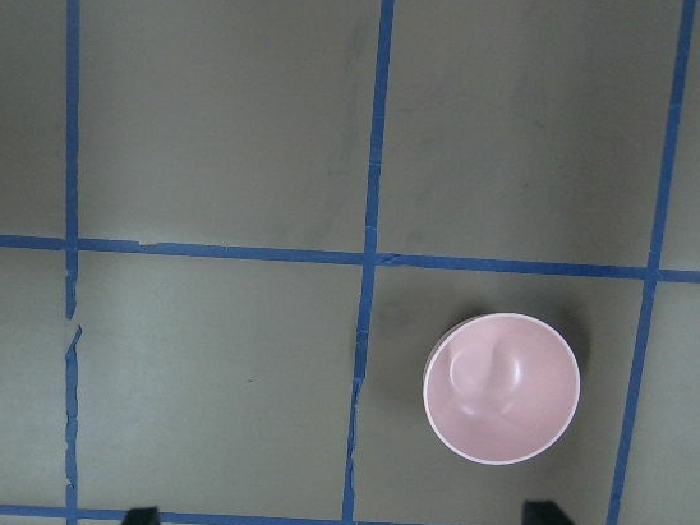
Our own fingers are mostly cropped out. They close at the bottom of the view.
The small deep pink bowl located at (502, 388) lies to the gripper's right.
Ignoring sideways offset, the small deep pink bowl located at (502, 388) is ahead of the fingertips along the tool axis by 33.2cm.
